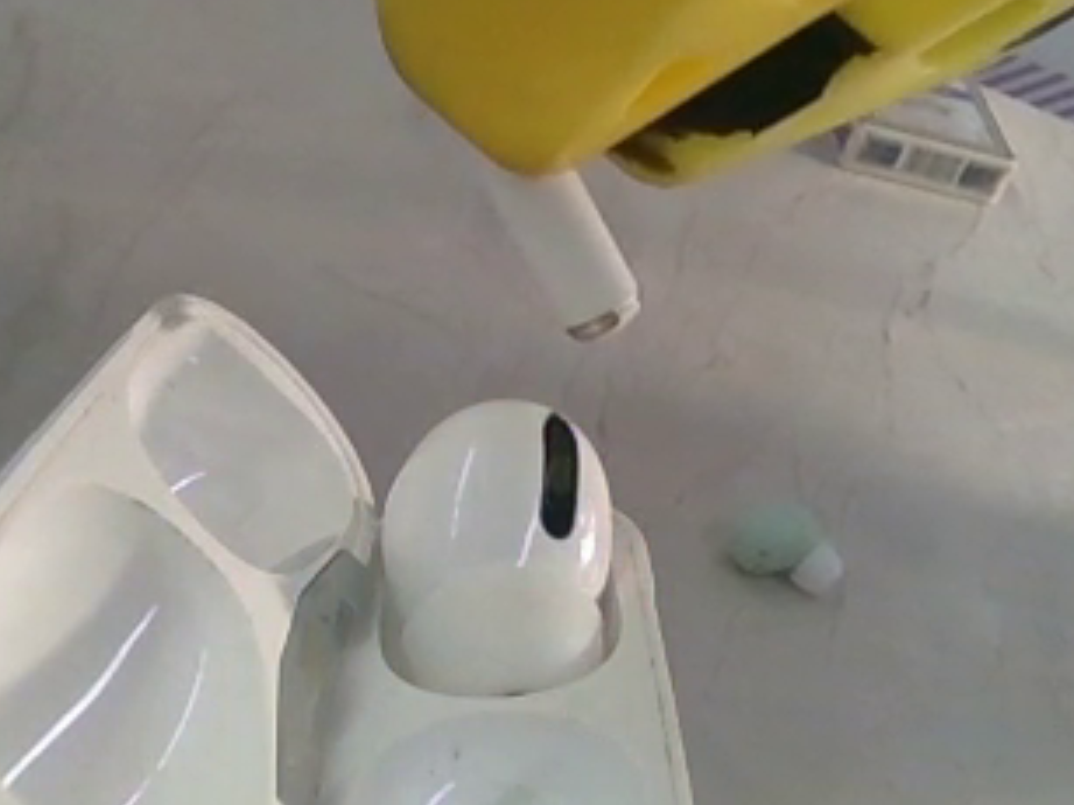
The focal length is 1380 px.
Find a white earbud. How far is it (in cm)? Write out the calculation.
Pixel: (498, 505)
Endpoints: (383, 549), (610, 549)
Apparent span = 610 − 383 = 227 px
True span ≈ 1.4 cm
Depth = focal length × true span ÷ apparent span = 1380 × 1.4 ÷ 227 = 8.5 cm
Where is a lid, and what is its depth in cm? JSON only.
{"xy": [64, 740], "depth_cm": 5.8}
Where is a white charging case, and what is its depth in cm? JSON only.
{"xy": [127, 775], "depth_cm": 5.9}
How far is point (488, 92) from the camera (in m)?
0.085
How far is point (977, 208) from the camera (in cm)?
48.3
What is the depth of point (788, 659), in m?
0.301
